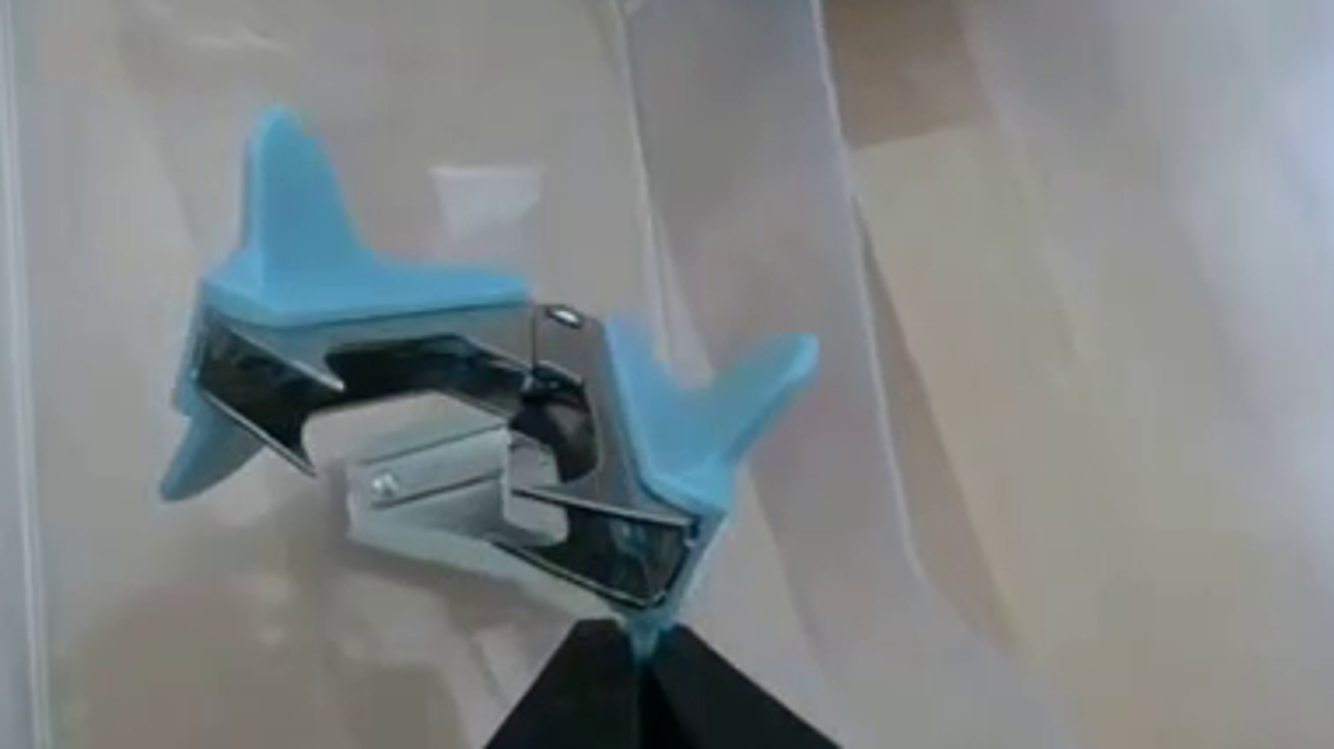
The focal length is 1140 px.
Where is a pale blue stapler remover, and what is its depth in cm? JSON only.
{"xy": [558, 491], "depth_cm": 11.2}
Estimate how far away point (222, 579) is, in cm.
19.4
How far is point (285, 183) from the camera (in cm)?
11.6
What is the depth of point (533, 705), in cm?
8.5
